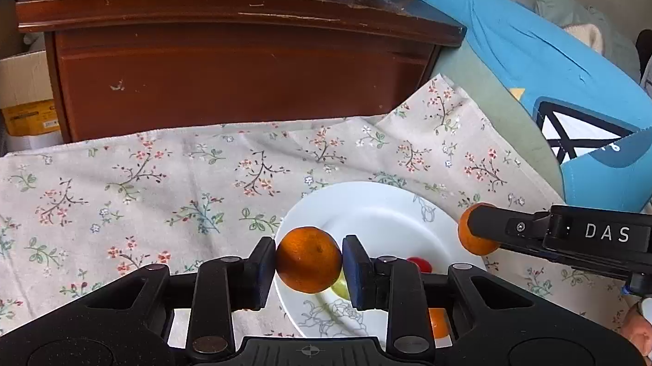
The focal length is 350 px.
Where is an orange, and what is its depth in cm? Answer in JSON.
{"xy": [306, 256], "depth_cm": 14.3}
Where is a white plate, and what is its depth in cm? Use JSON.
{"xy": [391, 220], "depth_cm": 33.6}
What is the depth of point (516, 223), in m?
0.147
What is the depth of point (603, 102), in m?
0.237
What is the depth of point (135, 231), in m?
0.262
